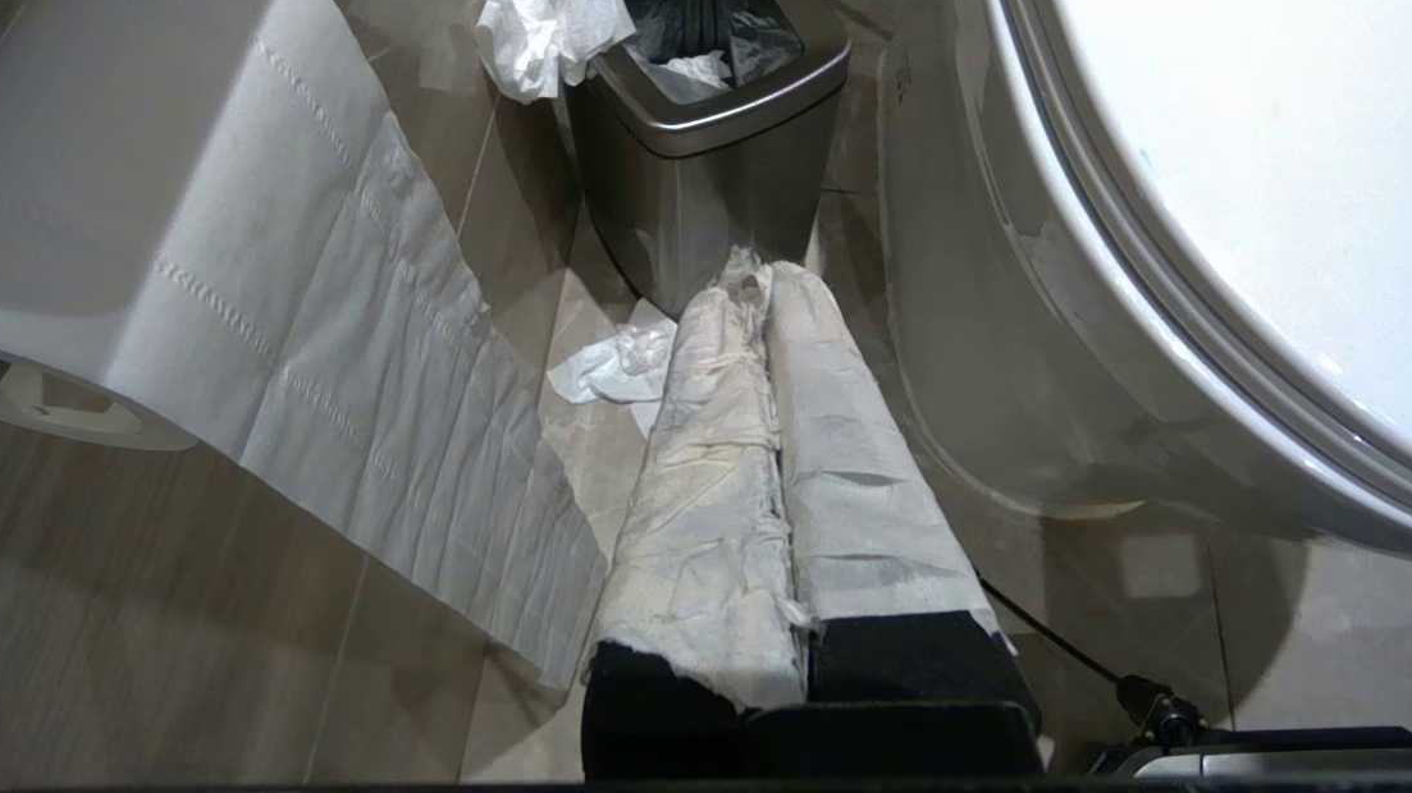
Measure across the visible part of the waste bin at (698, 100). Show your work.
Physical size ≈ 22.4 cm
Edges: (571, 127), (847, 69)
Apparent size = √((847 − 571)² + (127 − 69)²) = 282 px
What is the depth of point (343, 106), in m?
0.20
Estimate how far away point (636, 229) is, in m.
0.70
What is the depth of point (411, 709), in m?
0.54
